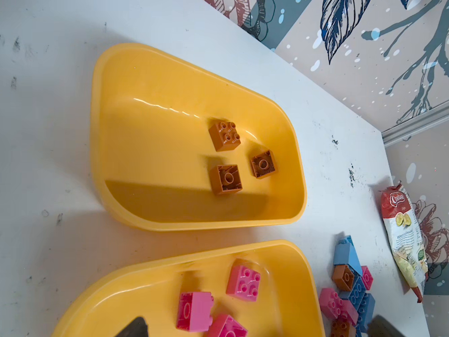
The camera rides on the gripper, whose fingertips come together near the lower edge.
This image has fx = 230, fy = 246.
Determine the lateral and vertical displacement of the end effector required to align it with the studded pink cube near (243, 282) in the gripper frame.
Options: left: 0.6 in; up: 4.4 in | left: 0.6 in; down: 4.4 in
left: 0.6 in; down: 4.4 in
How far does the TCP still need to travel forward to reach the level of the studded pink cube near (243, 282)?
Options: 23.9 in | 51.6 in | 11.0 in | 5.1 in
5.1 in
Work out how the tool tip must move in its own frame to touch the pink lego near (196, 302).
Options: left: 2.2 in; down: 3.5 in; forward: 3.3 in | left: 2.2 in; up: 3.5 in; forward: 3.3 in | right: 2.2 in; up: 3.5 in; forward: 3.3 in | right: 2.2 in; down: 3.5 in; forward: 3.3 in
left: 2.2 in; down: 3.5 in; forward: 3.3 in
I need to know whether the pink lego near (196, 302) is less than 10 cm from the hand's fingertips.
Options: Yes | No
No
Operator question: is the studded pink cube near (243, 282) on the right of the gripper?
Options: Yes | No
No
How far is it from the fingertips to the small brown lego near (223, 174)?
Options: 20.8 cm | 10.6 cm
20.8 cm
